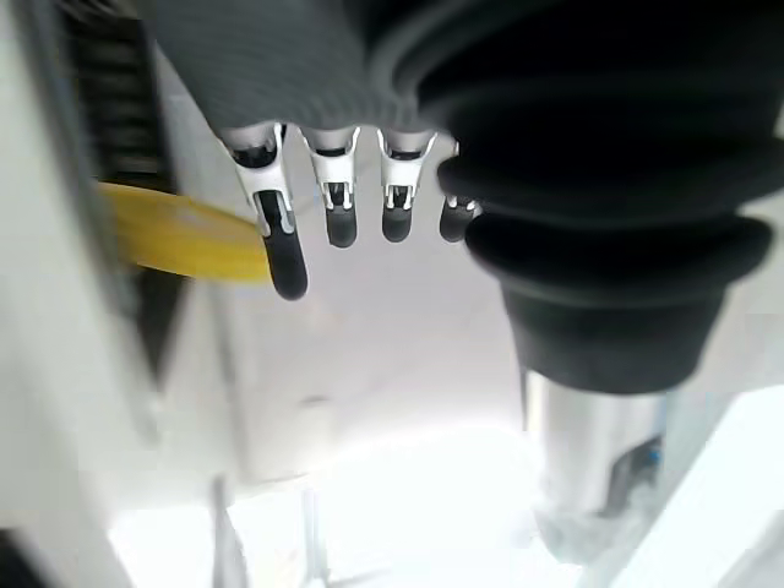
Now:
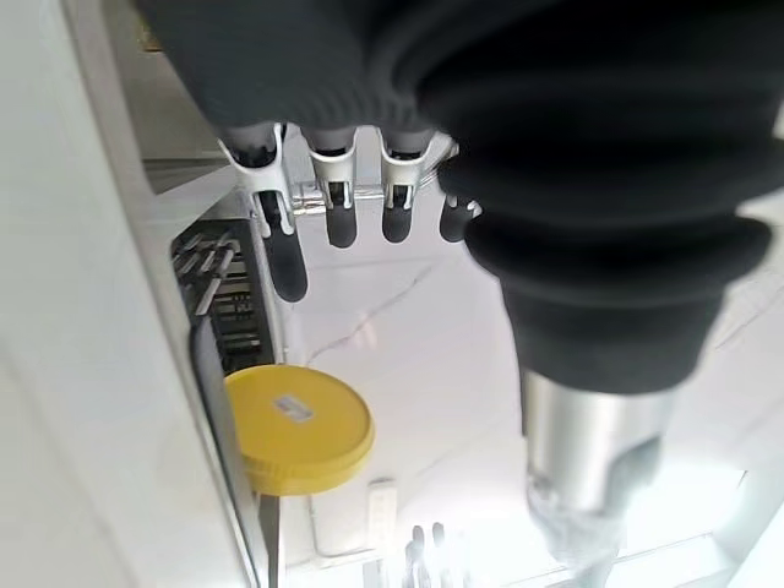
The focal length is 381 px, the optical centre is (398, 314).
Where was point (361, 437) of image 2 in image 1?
hidden
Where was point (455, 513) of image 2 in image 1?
[394, 440]
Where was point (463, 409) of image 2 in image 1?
[404, 326]
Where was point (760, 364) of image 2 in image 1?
hidden
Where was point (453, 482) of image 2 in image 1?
[392, 406]
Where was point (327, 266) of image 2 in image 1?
hidden
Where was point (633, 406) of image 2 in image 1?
on the gripper
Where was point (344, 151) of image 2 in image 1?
on the gripper
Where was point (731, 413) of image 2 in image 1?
hidden
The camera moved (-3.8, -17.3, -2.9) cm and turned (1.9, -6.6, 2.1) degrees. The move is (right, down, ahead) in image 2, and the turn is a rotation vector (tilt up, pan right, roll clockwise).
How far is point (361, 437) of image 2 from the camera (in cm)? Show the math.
Match in image 1: hidden, so can't triangulate
Estimated depth ≈ 40.9 cm
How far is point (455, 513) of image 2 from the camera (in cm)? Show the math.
Match in image 1: (394, 440)
Lens distortion: small
Corrected for the turn = (394, 440) rotated by (-1.9, 6.6, -2.1) degrees = (443, 454)
Shift in y = 454 − 513 = -59 px
Pixels from centre = 454 − 314 = 140 px
Depth = (focal length × move down − pixels from centre × move ahead) / shift = (381 × (-17.3) − 140 × (-2.9)) / (-59) = (-6591.3 − (-406)) / (-59) = -6185.3 / (-59) = 104.8 cm
